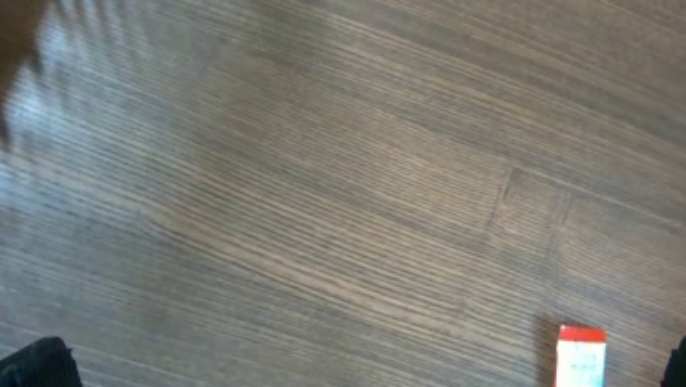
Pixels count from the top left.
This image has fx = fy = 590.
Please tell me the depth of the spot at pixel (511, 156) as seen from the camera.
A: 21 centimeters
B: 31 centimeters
B
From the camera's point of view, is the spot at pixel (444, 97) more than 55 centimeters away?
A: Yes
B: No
B
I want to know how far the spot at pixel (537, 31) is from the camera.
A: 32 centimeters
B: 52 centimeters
A
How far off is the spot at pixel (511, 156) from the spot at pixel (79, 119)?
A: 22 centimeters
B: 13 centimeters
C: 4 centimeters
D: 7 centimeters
A
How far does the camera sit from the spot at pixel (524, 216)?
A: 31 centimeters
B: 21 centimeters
A
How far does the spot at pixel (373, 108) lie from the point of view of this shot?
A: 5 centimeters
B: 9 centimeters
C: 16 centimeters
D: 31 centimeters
D
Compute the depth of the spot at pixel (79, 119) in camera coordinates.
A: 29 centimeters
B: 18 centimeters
A
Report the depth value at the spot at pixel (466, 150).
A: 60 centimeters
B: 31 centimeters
B
